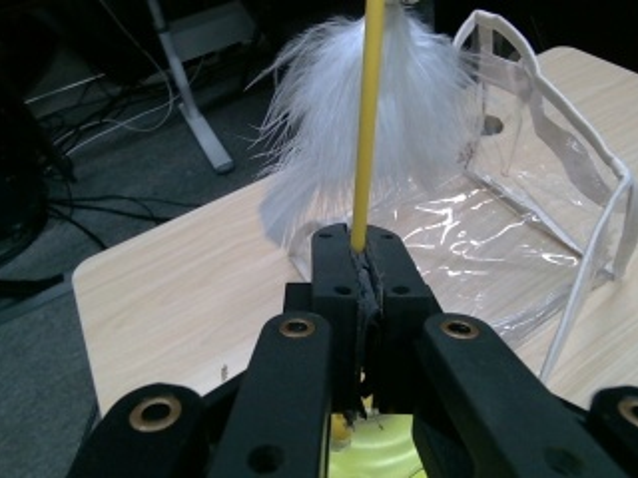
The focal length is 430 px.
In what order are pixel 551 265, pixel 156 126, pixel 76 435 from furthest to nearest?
1. pixel 156 126
2. pixel 76 435
3. pixel 551 265

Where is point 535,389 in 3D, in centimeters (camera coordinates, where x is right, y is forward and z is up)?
(2.9, 5.9, -2.0)

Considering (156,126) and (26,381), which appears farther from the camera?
(156,126)

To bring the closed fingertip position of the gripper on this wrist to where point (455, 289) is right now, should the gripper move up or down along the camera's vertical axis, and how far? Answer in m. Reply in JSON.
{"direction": "down", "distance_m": 0.043}

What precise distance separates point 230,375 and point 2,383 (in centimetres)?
107.0

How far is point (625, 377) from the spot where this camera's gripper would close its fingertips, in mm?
363

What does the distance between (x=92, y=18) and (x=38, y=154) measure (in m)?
0.620

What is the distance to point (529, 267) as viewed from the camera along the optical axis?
43.6 centimetres

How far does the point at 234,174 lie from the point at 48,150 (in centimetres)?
62.3

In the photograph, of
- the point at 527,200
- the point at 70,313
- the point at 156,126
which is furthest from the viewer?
the point at 156,126

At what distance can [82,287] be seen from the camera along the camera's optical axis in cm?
48.2

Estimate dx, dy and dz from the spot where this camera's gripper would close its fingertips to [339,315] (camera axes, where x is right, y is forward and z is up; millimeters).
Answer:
(-5, -30, -7)

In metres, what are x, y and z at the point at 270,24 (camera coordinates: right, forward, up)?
(-0.147, 1.291, 0.643)

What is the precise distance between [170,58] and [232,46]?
52.8cm

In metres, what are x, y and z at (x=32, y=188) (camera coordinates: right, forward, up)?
(-1.002, 1.496, 0.178)

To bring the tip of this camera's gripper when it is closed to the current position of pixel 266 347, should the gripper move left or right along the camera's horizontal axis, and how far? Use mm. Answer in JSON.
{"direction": "left", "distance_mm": 17}

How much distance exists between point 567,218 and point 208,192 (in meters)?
1.273

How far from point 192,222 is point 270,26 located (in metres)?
0.985

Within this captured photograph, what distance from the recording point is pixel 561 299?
1.335 ft

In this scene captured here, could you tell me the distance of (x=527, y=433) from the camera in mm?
51

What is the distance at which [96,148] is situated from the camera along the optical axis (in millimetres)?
1787

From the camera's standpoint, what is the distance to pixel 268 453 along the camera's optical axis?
5.0 cm

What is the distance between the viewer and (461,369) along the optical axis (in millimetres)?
63

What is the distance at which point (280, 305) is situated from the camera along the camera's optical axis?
43.9 cm

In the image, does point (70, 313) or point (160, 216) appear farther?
point (160, 216)

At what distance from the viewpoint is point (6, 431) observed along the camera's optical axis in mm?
1035
